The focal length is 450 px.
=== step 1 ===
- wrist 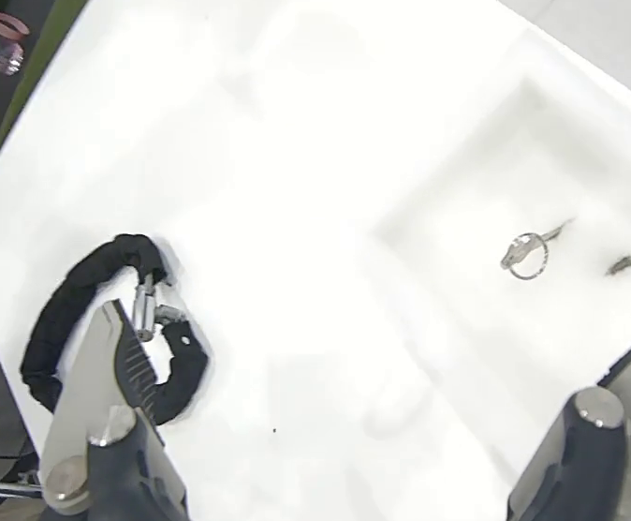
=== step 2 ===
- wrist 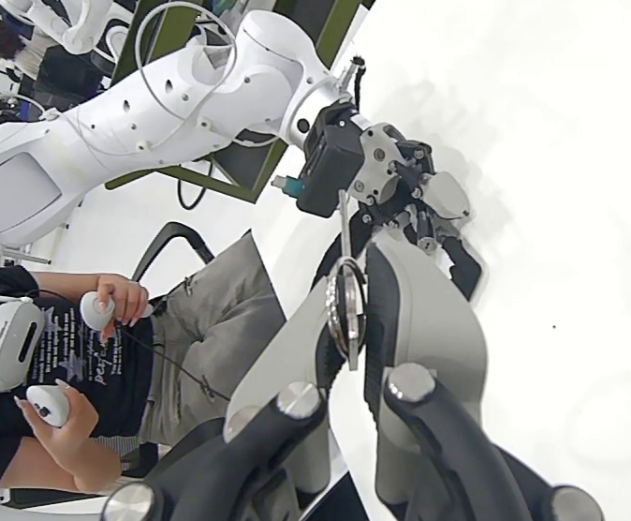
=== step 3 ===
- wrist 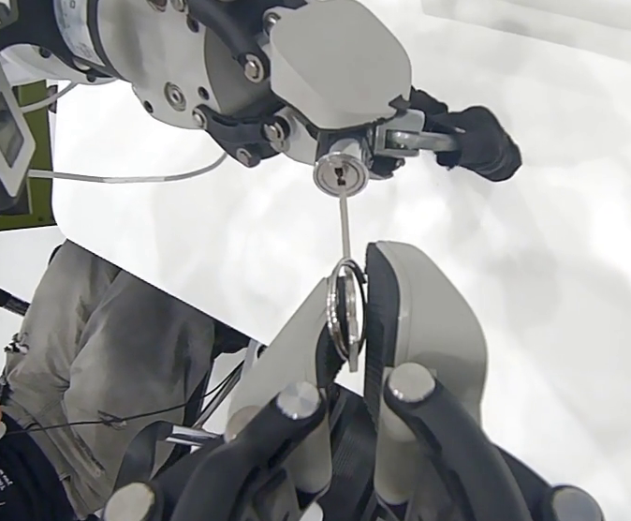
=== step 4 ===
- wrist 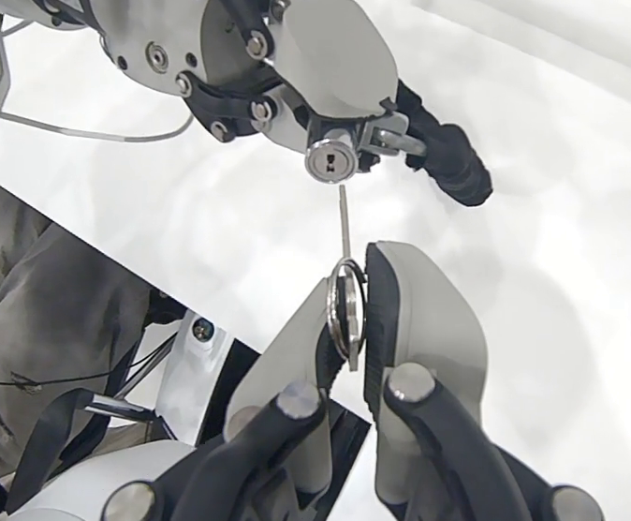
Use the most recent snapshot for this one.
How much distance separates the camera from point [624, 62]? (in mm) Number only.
318
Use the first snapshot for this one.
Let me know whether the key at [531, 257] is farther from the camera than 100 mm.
Yep
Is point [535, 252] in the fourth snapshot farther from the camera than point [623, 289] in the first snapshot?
Yep
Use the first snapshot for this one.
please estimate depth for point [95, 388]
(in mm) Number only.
99
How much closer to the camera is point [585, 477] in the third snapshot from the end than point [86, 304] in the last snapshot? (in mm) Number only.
468
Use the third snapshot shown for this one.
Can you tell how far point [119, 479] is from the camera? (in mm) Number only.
746
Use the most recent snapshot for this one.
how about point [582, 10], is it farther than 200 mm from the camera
Yep
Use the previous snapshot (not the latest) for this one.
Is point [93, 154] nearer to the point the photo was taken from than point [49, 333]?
Yep
